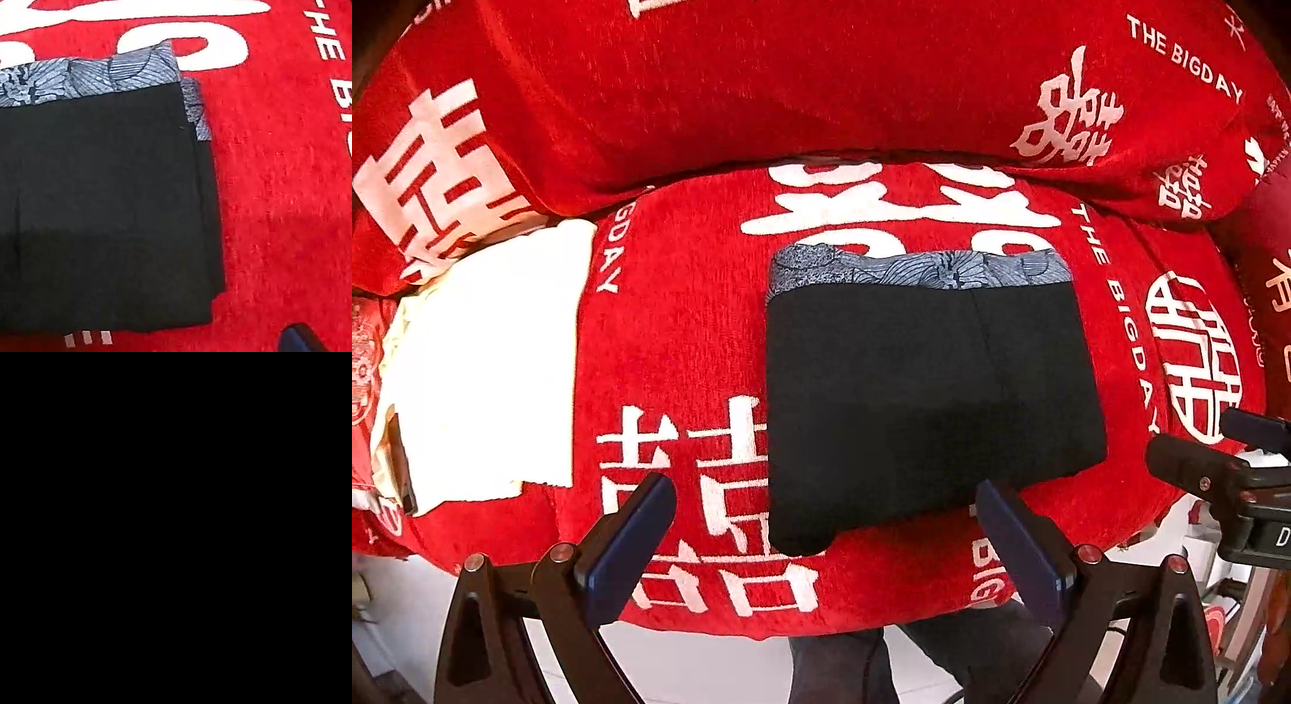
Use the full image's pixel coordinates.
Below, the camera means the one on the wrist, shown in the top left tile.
(1) i need the depth for point <183, 344>
In inches, please. Tell me briefly.
Solution: The depth of point <183, 344> is 11.2 in.
(2) camera to the grey patterned waistband @ <32, 85> distance pls
In inches, please. Tell me briefly.
Solution: The depth of the grey patterned waistband @ <32, 85> is 9.7 in.
(3) Depth to point <99, 88>, please. In inches, please. Tell me briefly.
Solution: In this image, the depth of point <99, 88> is roughly 9.6 in.
(4) Is point <342, 225> farther from the camera than point <76, 64>, or is it the other way around? Tell me briefly.
Solution: When point <342, 225> and point <76, 64> are compared by camera distance, the farther is point <342, 225>.
(5) For this image, determine the depth of point <268, 193>. In inches, please. Tell me briefly.
Solution: Relative to the camera, point <268, 193> sits at a depth of 12.2 in.
(6) the depth at point <103, 162>? In inches, please. Tell me briefly.
Solution: From the lens, point <103, 162> is about 9.1 in away.
